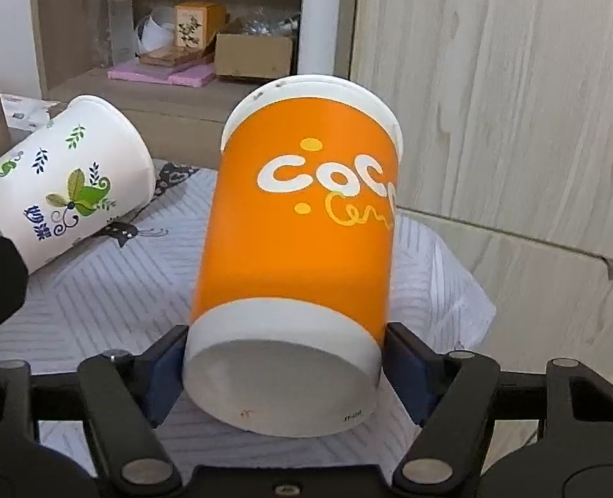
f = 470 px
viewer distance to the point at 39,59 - 61.6cm
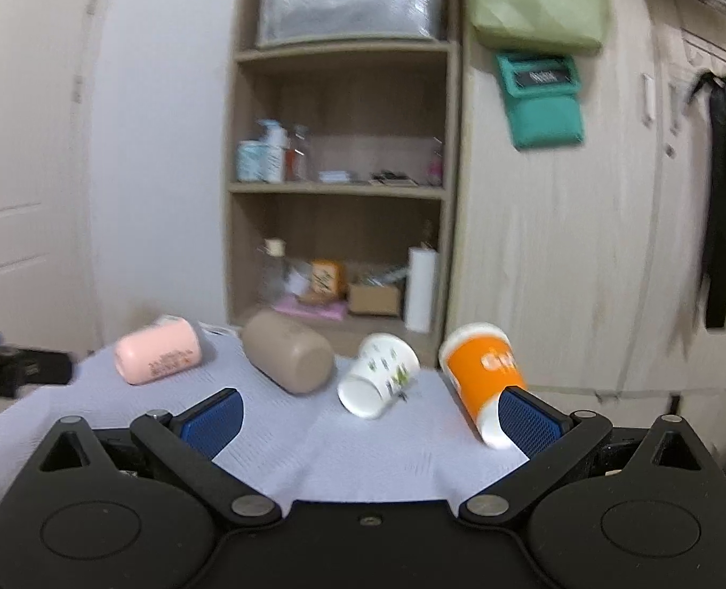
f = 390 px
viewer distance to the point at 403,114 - 96.2cm
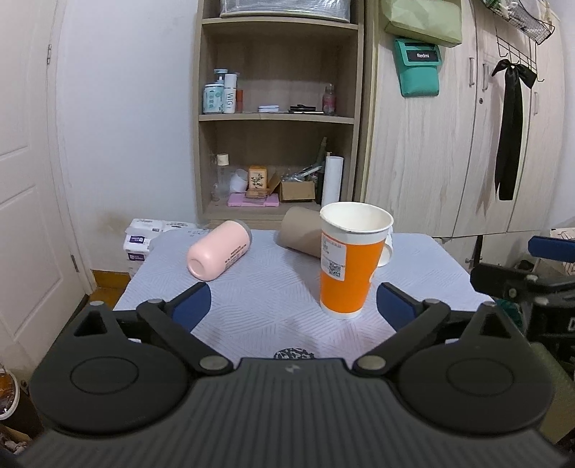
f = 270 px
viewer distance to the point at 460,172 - 76.3cm
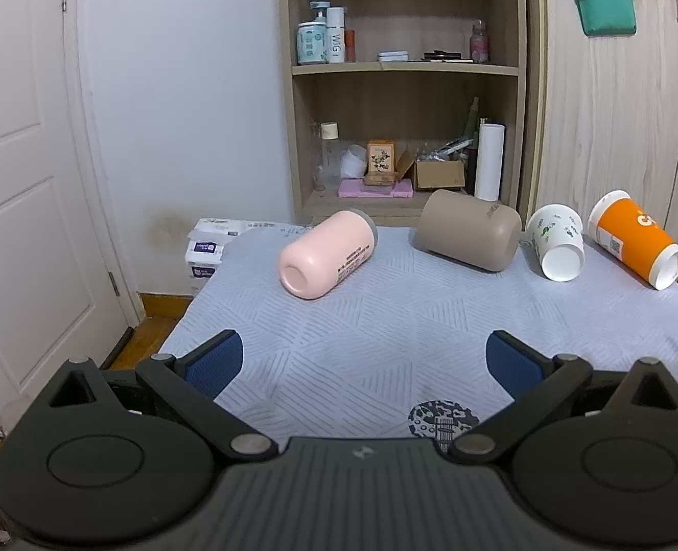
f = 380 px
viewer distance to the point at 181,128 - 110.3cm
